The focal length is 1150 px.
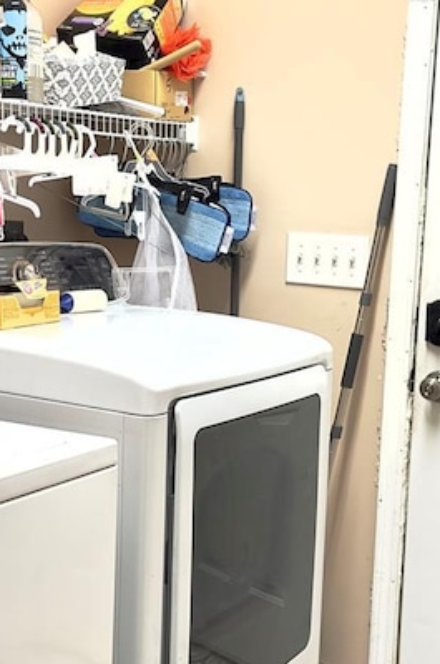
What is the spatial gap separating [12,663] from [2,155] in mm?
1228

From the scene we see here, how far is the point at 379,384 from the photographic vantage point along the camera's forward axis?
2.69 m

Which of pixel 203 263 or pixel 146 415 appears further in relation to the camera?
pixel 203 263

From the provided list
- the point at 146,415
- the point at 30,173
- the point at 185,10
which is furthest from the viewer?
the point at 185,10

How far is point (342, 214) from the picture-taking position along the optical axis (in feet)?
8.90

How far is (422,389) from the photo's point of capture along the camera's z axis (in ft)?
8.66

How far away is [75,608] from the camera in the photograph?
1.71 m

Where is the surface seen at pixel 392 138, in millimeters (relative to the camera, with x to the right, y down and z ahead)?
(391, -439, 2639)

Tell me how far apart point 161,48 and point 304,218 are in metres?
0.53

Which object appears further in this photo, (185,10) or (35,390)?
(185,10)

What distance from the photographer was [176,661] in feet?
6.44

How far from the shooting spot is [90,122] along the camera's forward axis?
2.60m

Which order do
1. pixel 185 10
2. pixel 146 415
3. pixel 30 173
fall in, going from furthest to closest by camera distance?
pixel 185 10 > pixel 30 173 > pixel 146 415

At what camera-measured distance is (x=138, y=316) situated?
2.45 metres

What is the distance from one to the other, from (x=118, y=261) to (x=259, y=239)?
41cm

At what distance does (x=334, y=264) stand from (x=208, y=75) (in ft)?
1.89

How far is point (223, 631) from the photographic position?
2124 mm

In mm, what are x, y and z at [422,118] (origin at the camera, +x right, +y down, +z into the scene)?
(450, -474, 2587)

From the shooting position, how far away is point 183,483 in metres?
1.93

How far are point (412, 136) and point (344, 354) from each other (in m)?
0.53

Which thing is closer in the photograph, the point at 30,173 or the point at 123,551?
the point at 123,551

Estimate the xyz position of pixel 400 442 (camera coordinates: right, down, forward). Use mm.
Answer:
(418, 256, 2668)

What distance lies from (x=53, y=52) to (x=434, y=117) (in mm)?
848
